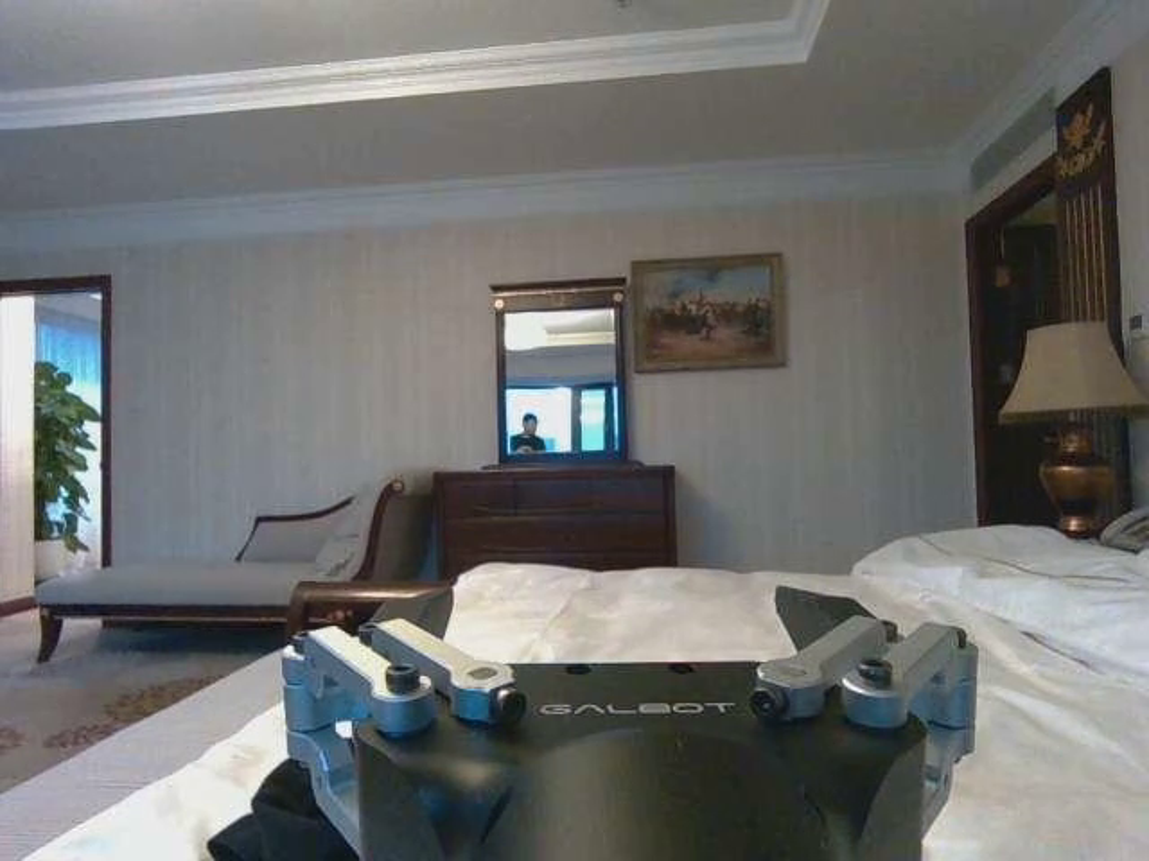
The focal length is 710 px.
More than 0.45 m wide: is that true of the framed painting at (708, 313)? Answer yes or no.
yes
How far off is the dark dresser at (604, 519) from whoever took this picture?
3.29 m
How far from the camera would you say the lamp at (1070, 375) is?
2.24 m
